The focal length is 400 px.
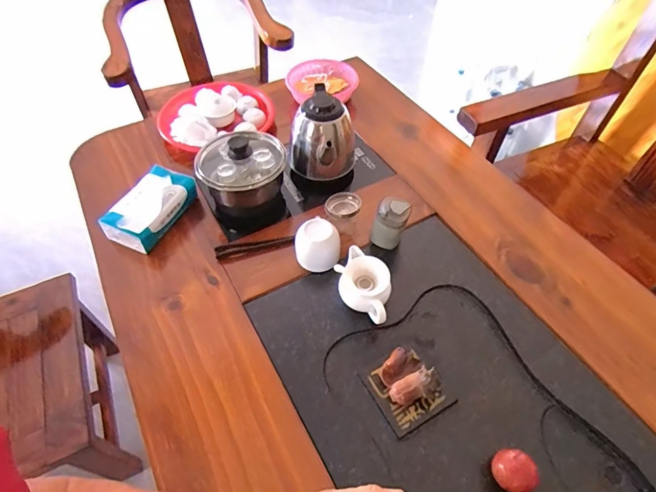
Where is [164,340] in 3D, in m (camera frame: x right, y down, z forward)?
(-0.249, 0.144, 0.605)

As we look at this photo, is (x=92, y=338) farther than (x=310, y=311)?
Yes

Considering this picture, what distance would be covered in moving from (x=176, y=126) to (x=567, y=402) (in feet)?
2.85

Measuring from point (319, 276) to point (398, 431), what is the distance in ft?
0.88

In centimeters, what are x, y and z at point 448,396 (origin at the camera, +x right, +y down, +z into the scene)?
(17.1, 21.4, 57.7)

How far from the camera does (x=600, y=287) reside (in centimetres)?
67.1

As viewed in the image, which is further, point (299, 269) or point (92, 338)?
point (92, 338)

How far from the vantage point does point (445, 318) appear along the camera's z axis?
65.2 centimetres

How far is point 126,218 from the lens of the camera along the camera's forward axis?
0.68 meters

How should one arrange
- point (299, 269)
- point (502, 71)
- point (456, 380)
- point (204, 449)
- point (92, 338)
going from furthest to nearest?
1. point (502, 71)
2. point (92, 338)
3. point (299, 269)
4. point (456, 380)
5. point (204, 449)

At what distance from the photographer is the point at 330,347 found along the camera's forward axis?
0.61m

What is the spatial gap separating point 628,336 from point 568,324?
0.08 m

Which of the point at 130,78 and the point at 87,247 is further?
the point at 87,247

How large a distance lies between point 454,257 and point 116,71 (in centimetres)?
126.8

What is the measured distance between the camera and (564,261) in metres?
0.70

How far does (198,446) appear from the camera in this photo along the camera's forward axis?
0.52 meters

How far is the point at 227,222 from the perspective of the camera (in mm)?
776

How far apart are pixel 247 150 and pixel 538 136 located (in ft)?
5.08

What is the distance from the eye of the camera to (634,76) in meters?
1.23

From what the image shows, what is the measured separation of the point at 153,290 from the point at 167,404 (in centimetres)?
19.9

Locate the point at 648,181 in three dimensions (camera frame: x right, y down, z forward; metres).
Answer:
(0.948, -0.190, 1.221)

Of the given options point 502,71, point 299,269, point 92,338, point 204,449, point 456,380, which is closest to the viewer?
point 204,449

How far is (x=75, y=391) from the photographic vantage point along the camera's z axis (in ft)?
3.66
